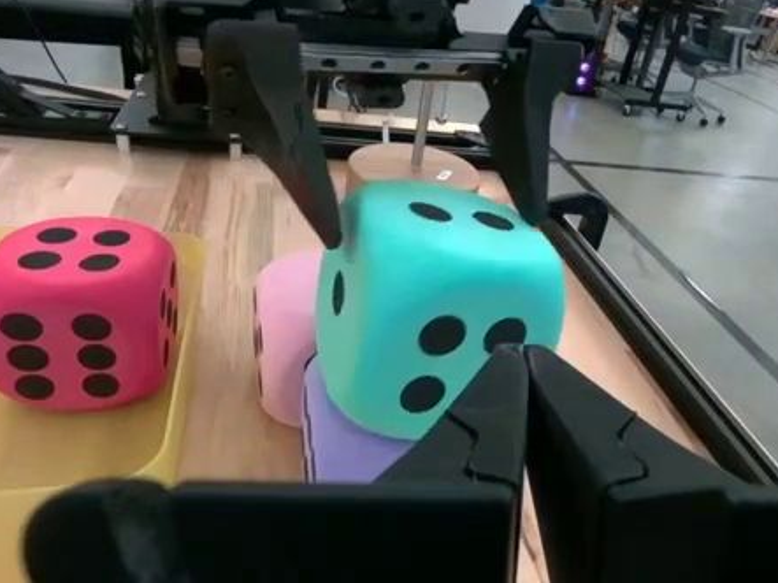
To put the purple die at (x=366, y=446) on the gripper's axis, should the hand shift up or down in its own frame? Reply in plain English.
The gripper should go down.
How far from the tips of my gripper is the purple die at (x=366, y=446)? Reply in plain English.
Close to 137 millimetres.
